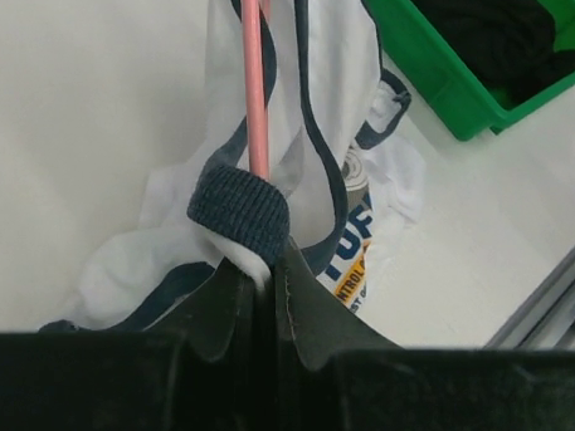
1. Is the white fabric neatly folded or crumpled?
Crumpled
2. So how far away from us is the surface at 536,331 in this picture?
approximately 42.1cm
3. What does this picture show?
A dark gripper is at a bunched-up white cloth with dark trim on a white surface, with a green bin holding something dark in the upper right corner.
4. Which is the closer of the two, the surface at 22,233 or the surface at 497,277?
the surface at 22,233
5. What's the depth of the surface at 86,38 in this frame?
approximately 38.1cm
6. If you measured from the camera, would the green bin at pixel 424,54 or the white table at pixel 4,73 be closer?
the white table
